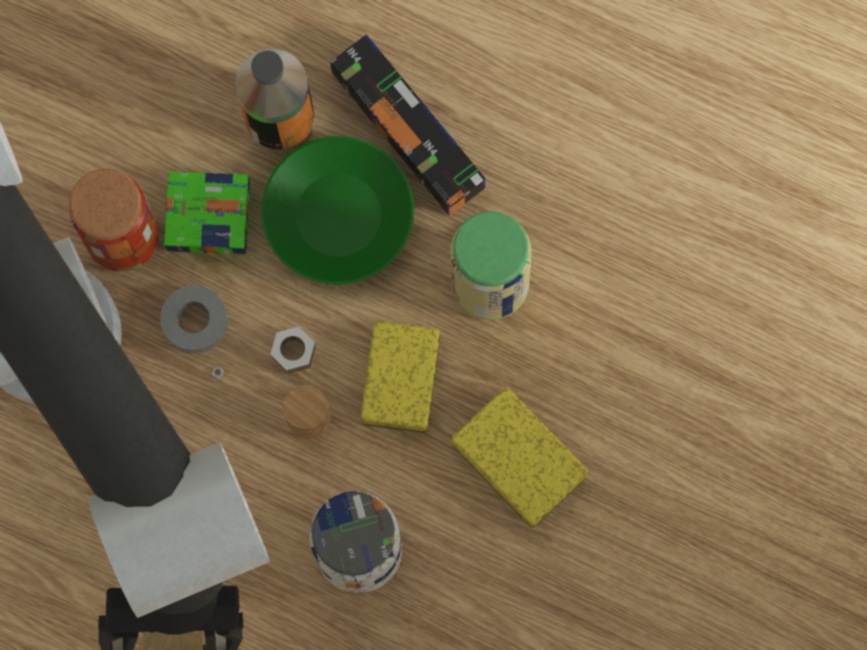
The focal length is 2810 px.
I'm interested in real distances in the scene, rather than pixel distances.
The Euclidean distance from point (x=296, y=211) to point (x=700, y=578) measures 0.53 m.
The Euclidean distance from the box seen at (x=407, y=125) to the jar seen at (x=490, y=265) measures 0.22 m.
The Euclidean distance from point (x=150, y=608) to the nut seen at (x=289, y=337) measures 0.53 m.
The Euclidean distance from point (x=220, y=337) to point (x=702, y=316) measures 0.47 m.
The Euclidean distance from point (x=183, y=168) to point (x=622, y=238) measures 0.44 m.
Of point (x=150, y=608) and the nut seen at (x=289, y=337), the one in front from the camera's view is point (x=150, y=608).
Looking through the camera, the jar seen at (x=490, y=265) is about 2.60 m away.
The camera is separated from the box seen at (x=407, y=125) by 2.75 m.
